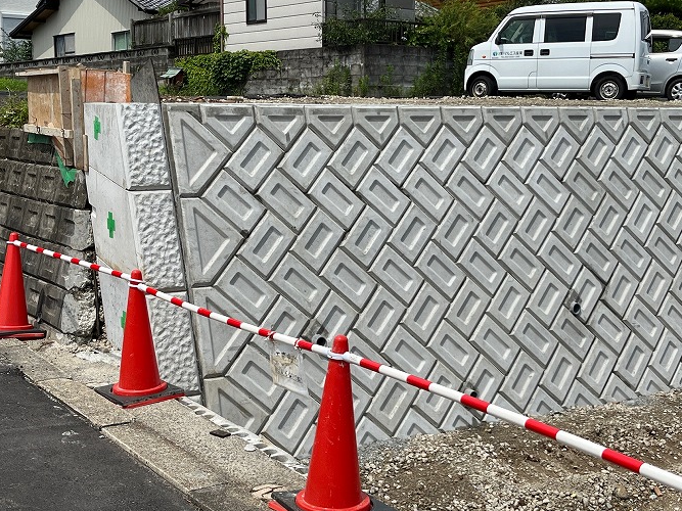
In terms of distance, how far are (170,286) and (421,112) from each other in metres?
3.08

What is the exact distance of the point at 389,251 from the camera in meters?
8.22

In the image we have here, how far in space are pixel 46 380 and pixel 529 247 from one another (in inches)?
197

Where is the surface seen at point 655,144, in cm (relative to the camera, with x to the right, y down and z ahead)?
(372, -131, 1043)

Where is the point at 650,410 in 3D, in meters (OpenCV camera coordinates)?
(3.39, 1.70, 9.62)

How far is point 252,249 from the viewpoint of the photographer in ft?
24.5

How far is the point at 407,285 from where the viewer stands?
8.31 meters

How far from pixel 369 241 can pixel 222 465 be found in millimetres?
3514

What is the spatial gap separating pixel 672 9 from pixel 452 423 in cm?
1976

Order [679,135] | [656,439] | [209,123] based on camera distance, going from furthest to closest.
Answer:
1. [679,135]
2. [656,439]
3. [209,123]

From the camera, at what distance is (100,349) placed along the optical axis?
7609 millimetres

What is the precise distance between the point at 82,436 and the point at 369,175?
3.75 m

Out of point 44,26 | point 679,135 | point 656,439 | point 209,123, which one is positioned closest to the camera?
point 209,123

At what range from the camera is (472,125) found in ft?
29.0

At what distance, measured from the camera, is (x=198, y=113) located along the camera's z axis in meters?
7.25

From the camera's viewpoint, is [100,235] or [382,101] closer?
[100,235]

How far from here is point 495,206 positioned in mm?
8941

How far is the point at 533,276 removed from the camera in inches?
362

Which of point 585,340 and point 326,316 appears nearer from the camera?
point 326,316

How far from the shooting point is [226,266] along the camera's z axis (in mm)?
7301

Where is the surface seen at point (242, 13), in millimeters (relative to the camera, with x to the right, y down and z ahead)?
(-2501, -6161, 22480)

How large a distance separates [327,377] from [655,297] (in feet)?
22.8

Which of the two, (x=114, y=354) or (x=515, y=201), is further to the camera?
(x=515, y=201)
